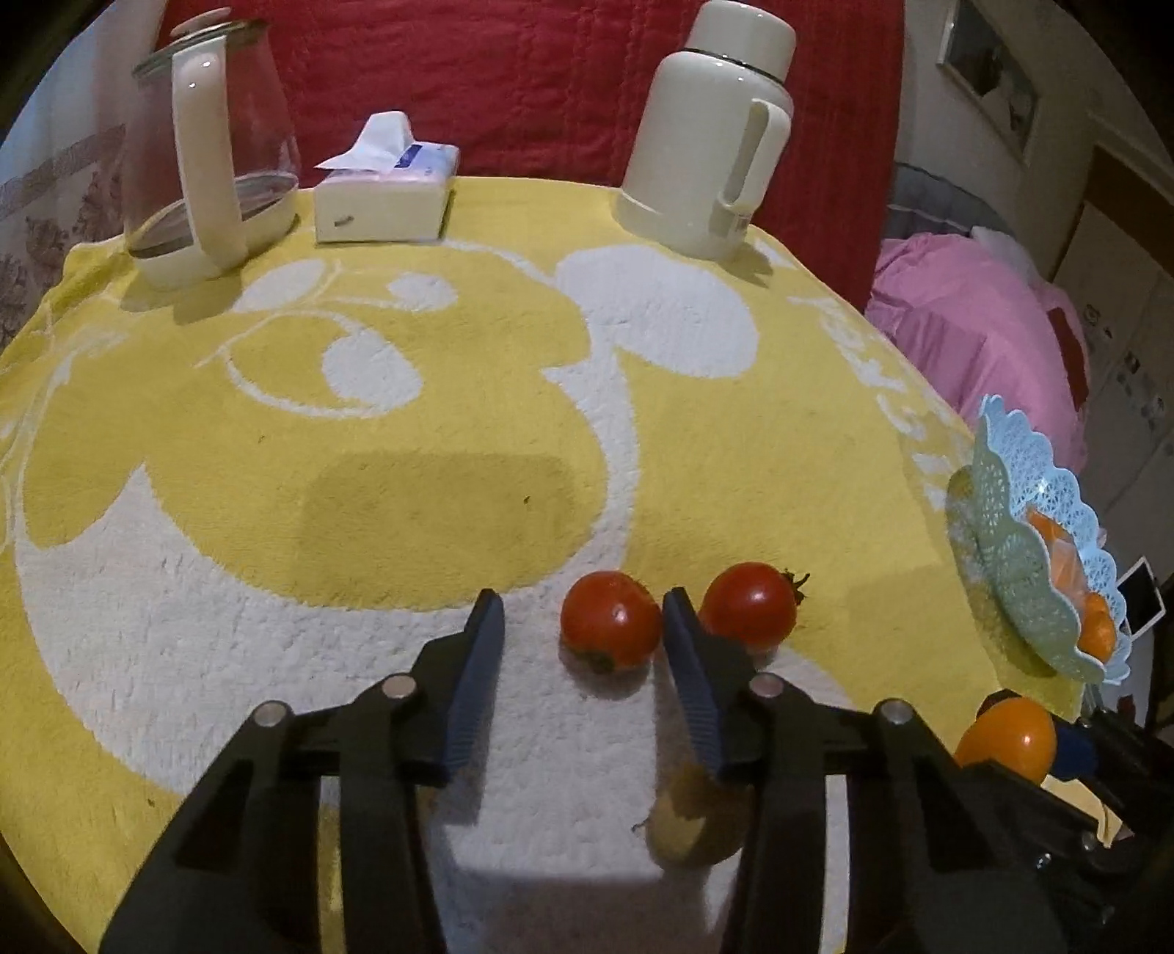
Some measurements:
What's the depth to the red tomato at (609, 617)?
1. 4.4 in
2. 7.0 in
1.
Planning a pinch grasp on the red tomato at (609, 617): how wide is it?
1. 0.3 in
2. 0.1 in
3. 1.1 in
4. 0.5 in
3.
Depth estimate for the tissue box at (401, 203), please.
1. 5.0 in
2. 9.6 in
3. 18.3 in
2.
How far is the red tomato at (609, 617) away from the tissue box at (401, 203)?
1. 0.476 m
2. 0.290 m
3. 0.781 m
2.
